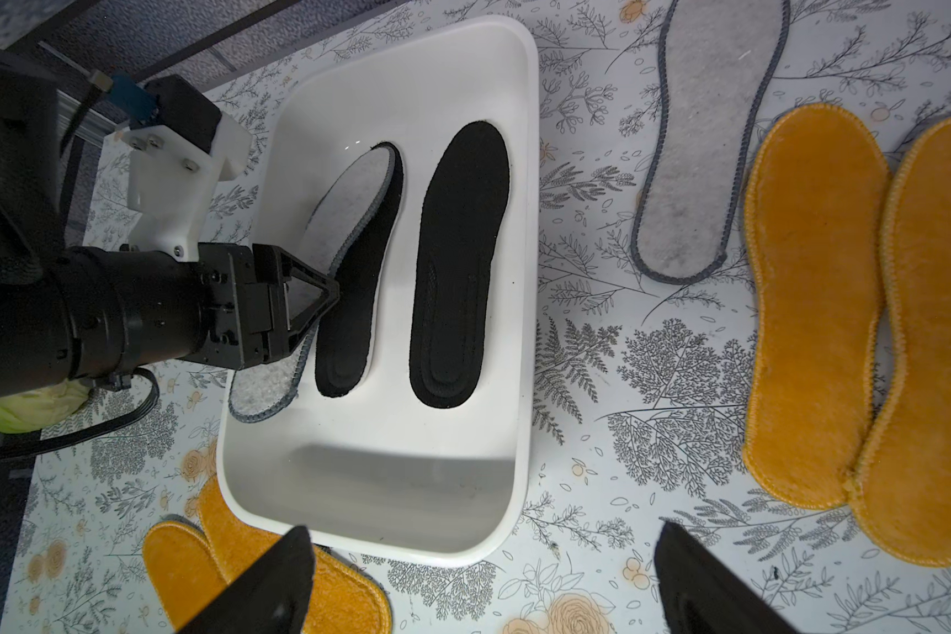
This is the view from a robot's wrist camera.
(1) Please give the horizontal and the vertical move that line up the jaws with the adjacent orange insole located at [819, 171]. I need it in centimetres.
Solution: 21.5 cm to the right / 6.9 cm up
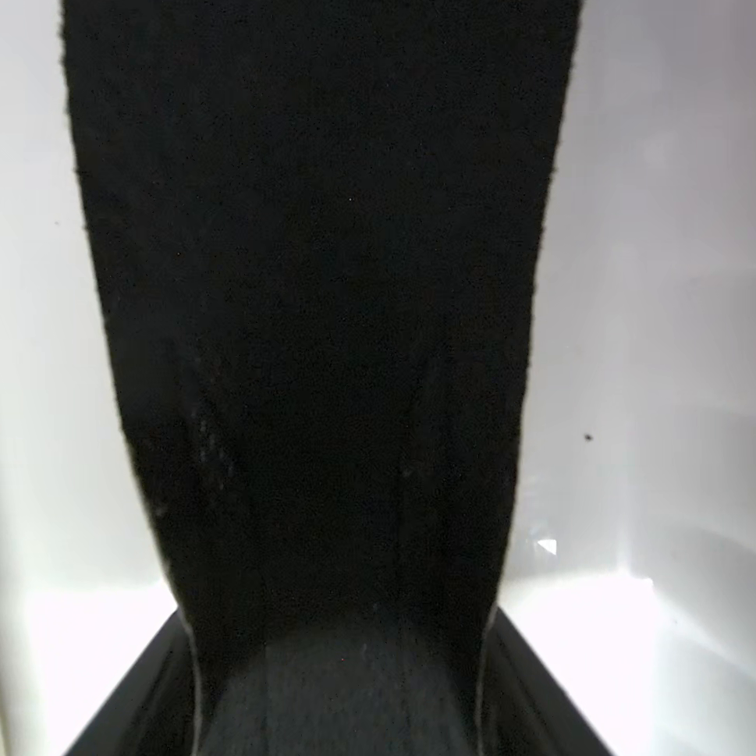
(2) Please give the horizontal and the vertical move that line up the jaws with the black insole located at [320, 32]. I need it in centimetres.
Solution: 0.2 cm to the left / 9.1 cm up
